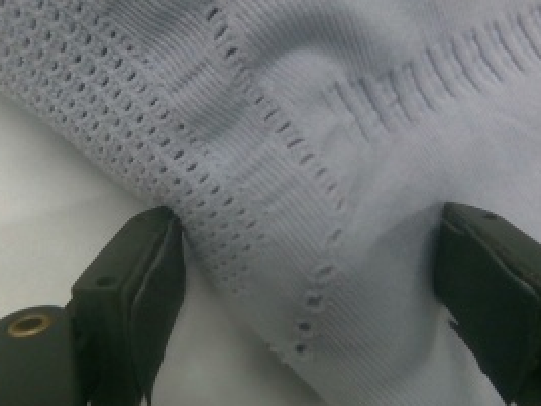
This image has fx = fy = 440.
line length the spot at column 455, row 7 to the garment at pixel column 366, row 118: 42 millimeters
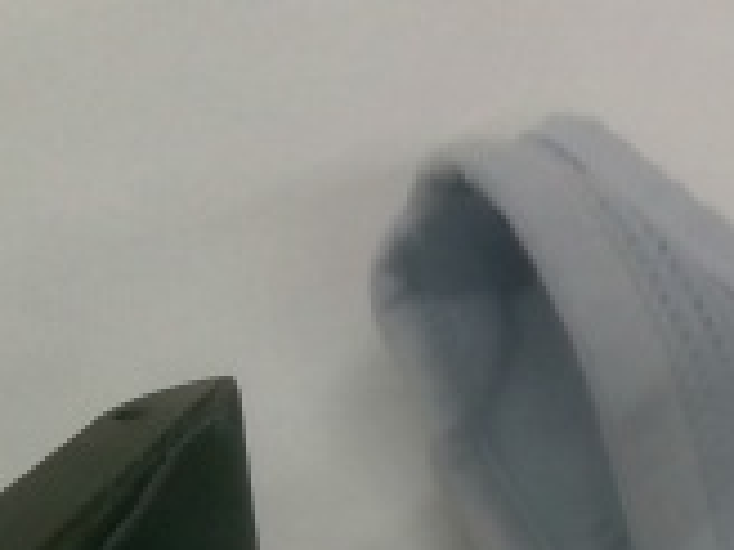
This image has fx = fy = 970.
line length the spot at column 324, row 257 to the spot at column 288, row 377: 23 millimeters
